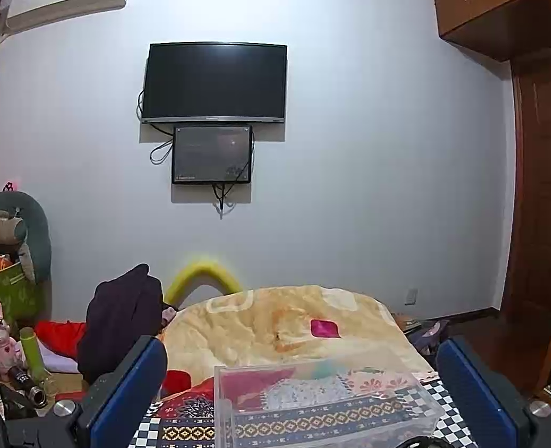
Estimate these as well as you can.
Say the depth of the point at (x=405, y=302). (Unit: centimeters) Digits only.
194.2
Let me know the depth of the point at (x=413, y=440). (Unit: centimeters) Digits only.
26.7
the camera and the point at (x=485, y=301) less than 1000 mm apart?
No.
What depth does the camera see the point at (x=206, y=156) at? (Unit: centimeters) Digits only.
154.7
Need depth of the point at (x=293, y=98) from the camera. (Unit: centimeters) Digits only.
166.2
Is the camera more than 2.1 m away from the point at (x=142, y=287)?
No.
